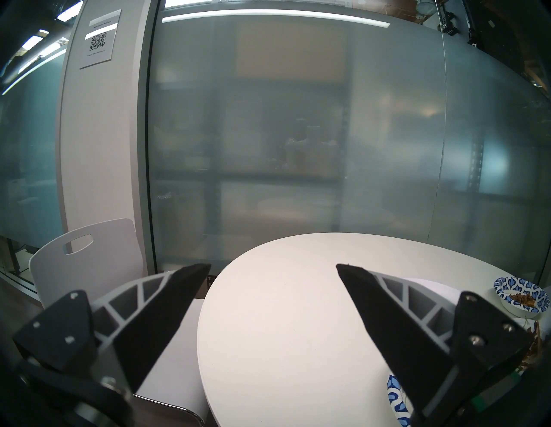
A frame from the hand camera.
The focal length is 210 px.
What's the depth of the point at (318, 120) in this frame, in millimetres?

849

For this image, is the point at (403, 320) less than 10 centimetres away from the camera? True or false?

True.

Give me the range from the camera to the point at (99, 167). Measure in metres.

0.850

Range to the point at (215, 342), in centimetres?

30.5

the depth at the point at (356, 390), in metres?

0.231

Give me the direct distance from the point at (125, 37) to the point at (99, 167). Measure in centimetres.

60.3

